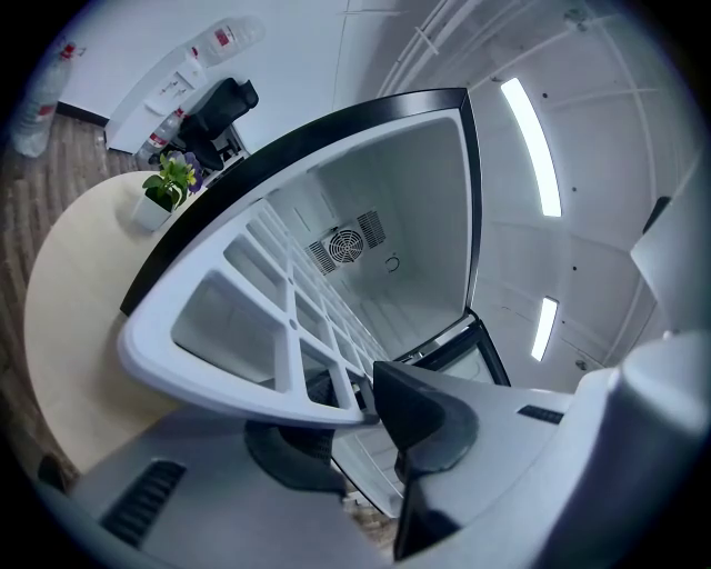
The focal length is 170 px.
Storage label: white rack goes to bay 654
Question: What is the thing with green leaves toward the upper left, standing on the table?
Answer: A small potted plant

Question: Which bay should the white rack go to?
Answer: The white rack should go to bay 654.

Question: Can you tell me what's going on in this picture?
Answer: A wide-angle view shows a gripper holding a white grid-like rack at an open, empty fridge-like cabinet, with a pale table and a potted plant nearby.

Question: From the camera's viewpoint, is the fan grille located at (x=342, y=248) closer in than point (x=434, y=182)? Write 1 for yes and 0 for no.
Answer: 0

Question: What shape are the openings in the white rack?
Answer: The openings are roughly rectangular with rounded corners.

